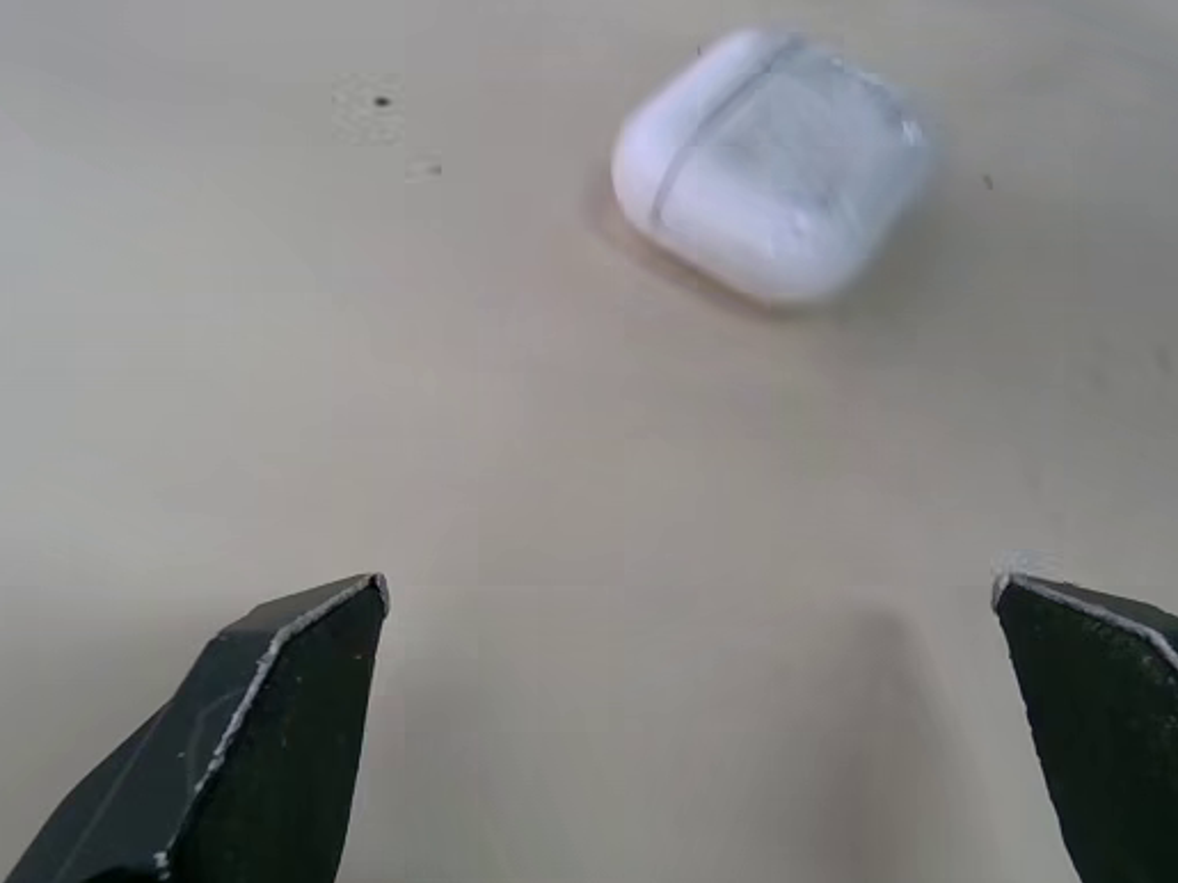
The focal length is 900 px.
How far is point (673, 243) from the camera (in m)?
0.143
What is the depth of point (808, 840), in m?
0.100
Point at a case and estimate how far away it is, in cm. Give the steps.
Location: (774, 165)
Edges: (664, 85), (882, 249)
Size in pixels = sqrt((882 - 664)^2 + (249 - 85)^2) = 273 px
Actual size ≈ 4.5 cm
Depth = focal length * actual size / size in pixels = 900 * 4.5 / 273 = 14.8 cm
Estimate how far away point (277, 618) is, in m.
0.078
